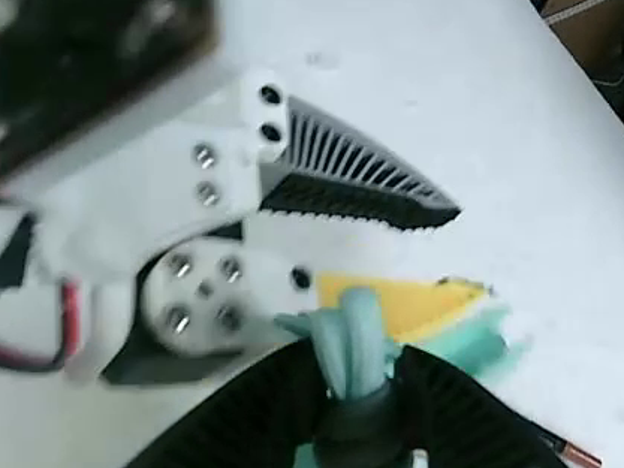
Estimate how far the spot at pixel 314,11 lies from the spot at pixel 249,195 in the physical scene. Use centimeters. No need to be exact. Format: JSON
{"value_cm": 38}
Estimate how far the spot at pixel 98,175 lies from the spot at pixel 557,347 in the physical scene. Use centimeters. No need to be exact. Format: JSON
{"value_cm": 35}
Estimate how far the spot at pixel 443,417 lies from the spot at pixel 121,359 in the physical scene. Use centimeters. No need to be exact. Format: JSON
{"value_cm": 7}
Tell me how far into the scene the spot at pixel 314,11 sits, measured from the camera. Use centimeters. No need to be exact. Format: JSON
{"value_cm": 50}
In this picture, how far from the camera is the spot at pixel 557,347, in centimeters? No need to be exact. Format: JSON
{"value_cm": 42}
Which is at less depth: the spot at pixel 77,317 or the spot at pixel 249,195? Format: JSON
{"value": "spot at pixel 77,317"}
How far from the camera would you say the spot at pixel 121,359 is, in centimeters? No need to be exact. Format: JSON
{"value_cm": 14}
